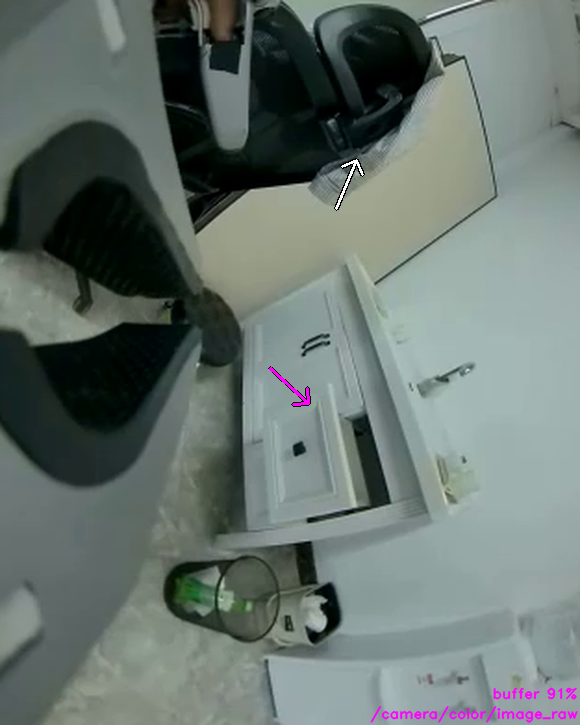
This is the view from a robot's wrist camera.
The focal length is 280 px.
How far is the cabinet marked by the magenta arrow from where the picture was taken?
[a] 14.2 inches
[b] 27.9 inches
b
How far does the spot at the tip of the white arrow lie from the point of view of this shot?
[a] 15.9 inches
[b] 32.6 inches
a
